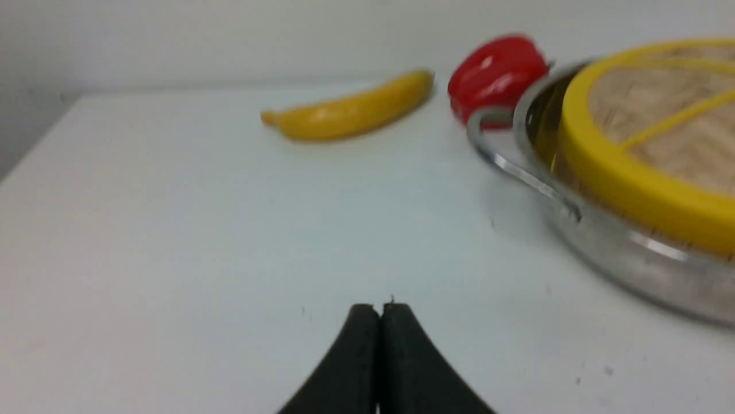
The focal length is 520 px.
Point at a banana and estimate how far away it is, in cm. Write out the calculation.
Location: (350, 108)
Opposite edges: (347, 96), (357, 135)
Size in the image = sqrt((357 - 347)^2 + (135 - 96)^2) = 40 px
Actual size: about 3.7 cm
Depth = focal length * actual size / size in the image = 520 * 3.7 / 40 = 48.1 cm
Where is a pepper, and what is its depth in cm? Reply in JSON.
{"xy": [494, 72], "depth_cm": 45.0}
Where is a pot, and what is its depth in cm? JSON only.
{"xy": [603, 241], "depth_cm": 27.7}
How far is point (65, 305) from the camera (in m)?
0.33
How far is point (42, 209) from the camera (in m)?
0.42
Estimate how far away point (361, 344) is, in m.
0.09
